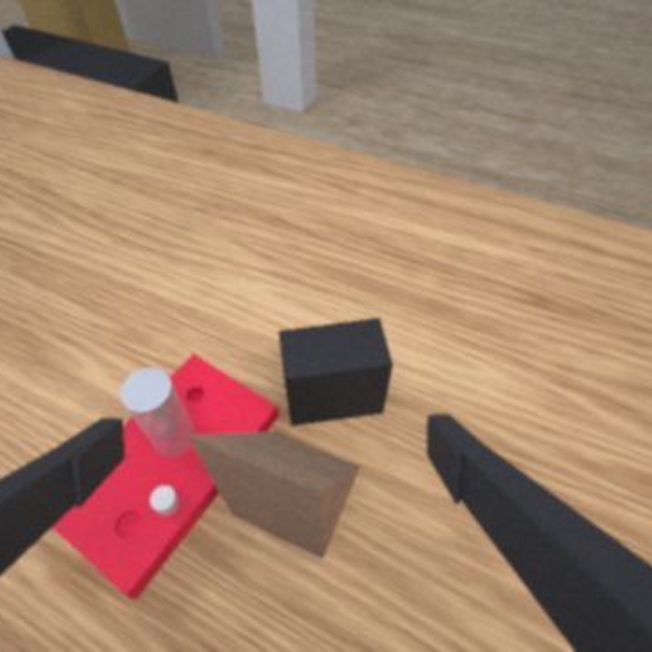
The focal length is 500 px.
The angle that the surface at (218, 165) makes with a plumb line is 90 deg.
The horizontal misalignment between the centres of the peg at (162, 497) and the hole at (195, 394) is 7cm.
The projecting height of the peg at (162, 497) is 1cm.
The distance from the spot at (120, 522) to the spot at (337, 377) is 15cm.
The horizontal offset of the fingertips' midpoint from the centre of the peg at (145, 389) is 10cm.
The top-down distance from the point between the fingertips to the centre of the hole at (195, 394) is 12cm.
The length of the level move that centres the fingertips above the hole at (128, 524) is 10cm.
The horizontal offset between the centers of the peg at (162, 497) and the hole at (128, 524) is 2cm.
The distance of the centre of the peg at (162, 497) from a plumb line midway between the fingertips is 8cm.
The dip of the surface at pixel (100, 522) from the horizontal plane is 0 deg.
